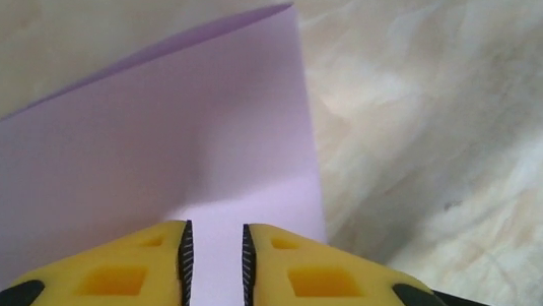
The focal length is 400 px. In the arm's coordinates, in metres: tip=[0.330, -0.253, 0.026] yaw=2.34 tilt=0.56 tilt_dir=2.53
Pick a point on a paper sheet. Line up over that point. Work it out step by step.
Paper sheet: pixel (151, 154)
Where the gripper would land: (193, 213)
Error right in the picture ≈ -0.011 m
Error up in the picture ≈ 0.020 m
Picture right, in the arm's axes = (cos(yaw), sin(yaw)) = (cos(2.34), sin(2.34)) = (-0.696, 0.718)
Picture up, in the arm's axes = (-sin(yaw), cos(yaw)) = (-0.718, -0.696)
Move = error right × picture right + error up × picture up = -0.011 × (-0.696, 0.718) + 0.020 × (-0.718, -0.696) = (-0.007, -0.022) m
Target = tip + move = (0.330, -0.253) + (-0.007, -0.022) = (0.323, -0.275) m
Distance to move = √((-0.007)² + (-0.022)²) = 0.023 m
Lined up before moving (within 0.02 m)? 0.023 ≥ 0.02, so no
